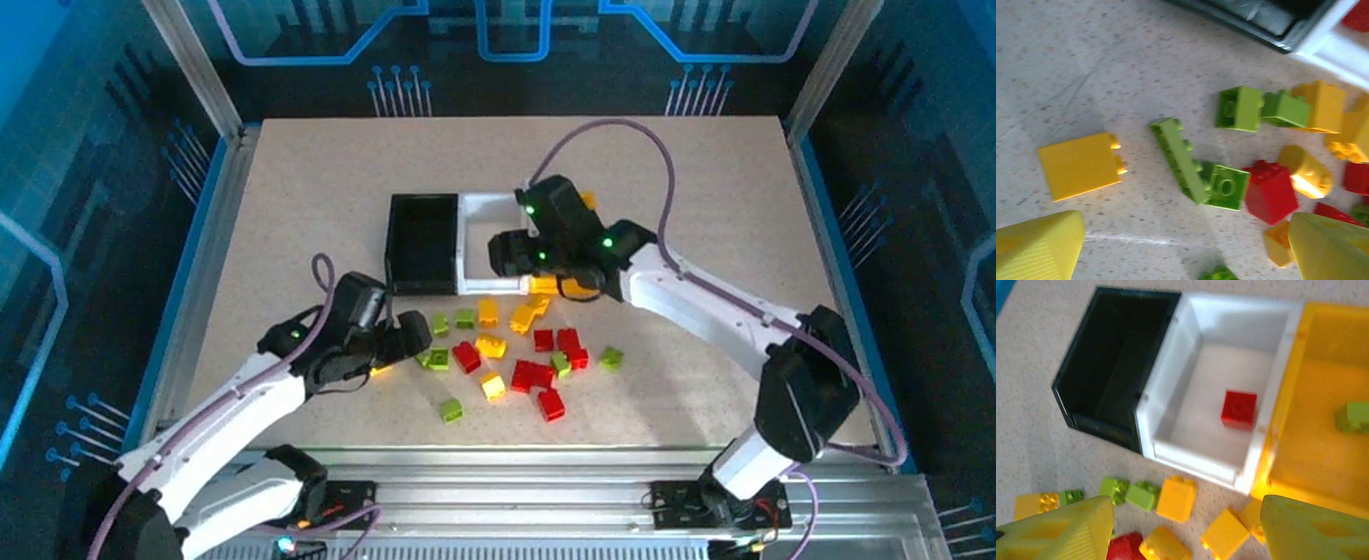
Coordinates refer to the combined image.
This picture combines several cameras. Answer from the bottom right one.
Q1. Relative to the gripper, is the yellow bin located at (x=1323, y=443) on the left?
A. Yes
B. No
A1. B.

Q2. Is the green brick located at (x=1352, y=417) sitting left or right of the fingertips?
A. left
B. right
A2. B.

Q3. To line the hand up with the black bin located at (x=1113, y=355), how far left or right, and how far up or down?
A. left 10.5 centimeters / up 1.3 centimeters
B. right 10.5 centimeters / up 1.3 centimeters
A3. A.

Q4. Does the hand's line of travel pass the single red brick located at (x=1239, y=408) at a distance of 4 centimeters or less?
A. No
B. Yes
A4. A.

